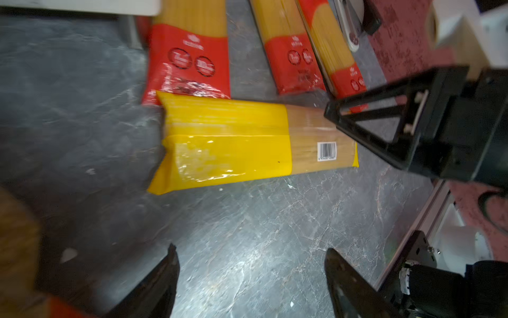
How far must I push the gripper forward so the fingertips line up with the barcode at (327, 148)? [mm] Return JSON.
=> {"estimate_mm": 167}
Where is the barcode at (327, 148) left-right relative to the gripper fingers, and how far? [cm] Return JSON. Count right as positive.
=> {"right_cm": 10.8}
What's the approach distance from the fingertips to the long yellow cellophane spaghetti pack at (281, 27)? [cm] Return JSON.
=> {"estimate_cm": 24.5}
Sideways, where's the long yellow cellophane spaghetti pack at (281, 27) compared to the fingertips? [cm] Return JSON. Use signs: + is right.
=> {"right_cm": 4.6}
